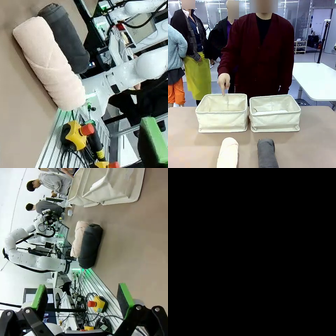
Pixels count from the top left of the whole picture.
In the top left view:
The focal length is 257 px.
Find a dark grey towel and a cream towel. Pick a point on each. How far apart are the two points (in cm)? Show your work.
Dark grey towel: pixel (64, 38), depth: about 67.5 cm
Cream towel: pixel (49, 64), depth: about 52.2 cm
Offset across the image: about 6.9 cm
Depth offset = 67.5 - 52.2 = 15.3 cm
Straight-line distance = sqrt(offset across the image^2 + depth offset^2) = sqrt(6.9^2 + 15.3^2) = 16.8 cm
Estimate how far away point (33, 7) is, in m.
0.710
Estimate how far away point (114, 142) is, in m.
1.275
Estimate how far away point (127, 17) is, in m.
2.080
